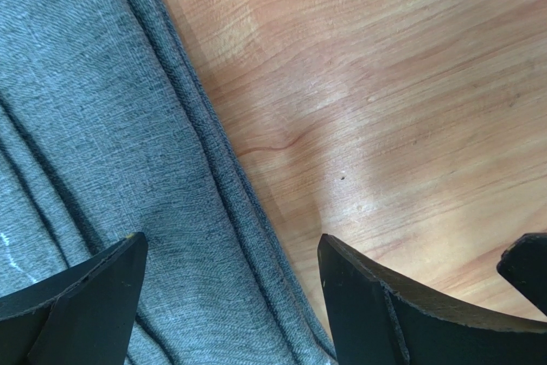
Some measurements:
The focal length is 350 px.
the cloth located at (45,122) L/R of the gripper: Left.
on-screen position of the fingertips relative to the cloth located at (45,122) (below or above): Below.
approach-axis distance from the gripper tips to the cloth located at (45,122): 1.2 inches.
